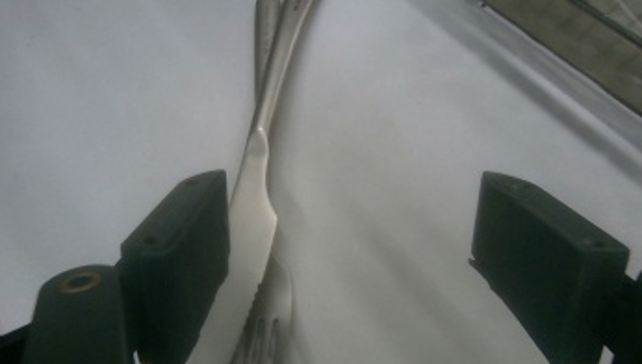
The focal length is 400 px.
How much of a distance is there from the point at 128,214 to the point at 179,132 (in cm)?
4.4

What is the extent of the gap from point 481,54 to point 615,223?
87mm

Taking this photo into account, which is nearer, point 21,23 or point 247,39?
point 247,39

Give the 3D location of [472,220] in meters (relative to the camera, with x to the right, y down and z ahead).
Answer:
(0.060, 0.015, 0.162)

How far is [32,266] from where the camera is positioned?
7.11 inches

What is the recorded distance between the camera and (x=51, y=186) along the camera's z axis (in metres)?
0.191

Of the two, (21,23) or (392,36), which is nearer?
(392,36)

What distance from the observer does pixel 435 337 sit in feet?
0.498

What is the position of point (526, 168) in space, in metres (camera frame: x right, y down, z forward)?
(0.083, -0.006, 0.165)

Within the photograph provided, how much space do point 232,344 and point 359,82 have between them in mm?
121

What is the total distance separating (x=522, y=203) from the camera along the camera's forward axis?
0.079m

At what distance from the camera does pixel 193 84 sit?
19.6cm

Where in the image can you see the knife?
(260, 188)

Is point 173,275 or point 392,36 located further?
point 392,36

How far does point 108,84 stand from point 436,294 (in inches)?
7.29

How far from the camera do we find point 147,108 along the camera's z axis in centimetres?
19.6

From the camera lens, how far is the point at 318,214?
0.171 metres

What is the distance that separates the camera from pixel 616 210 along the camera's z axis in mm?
156
